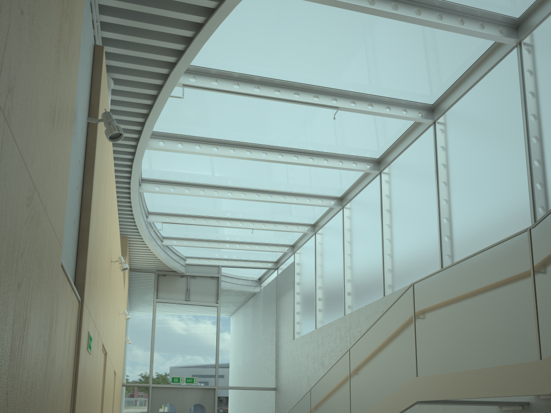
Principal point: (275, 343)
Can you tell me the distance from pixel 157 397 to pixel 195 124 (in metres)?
8.42

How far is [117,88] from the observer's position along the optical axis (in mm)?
5780

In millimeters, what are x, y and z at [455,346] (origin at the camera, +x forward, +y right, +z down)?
(4166, 1640, 30)

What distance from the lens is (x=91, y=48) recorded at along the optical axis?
342 cm

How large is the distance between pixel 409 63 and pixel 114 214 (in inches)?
178

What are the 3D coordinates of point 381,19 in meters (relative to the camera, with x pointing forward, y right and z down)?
(5.50, 1.27, -3.90)

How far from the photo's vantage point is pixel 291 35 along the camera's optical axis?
5688mm

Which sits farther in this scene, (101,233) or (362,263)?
(362,263)

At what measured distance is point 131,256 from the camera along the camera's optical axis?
41.8ft

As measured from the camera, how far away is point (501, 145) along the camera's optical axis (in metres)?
5.90

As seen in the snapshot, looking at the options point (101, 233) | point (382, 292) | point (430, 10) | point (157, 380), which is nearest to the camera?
point (101, 233)

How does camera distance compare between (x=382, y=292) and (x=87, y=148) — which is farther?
(x=382, y=292)

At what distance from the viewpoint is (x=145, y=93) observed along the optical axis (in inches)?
237

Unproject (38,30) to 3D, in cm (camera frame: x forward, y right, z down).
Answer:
(158, -82, -108)

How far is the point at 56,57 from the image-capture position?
6.22 feet

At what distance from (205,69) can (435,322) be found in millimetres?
4637

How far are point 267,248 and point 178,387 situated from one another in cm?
503

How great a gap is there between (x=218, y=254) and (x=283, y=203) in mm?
4614

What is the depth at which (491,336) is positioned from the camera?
3747 mm

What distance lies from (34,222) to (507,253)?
3367 mm

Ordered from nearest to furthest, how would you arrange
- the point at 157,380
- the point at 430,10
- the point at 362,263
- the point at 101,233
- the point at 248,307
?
the point at 101,233 → the point at 430,10 → the point at 362,263 → the point at 157,380 → the point at 248,307

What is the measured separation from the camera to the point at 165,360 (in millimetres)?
13895

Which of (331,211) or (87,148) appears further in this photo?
(331,211)
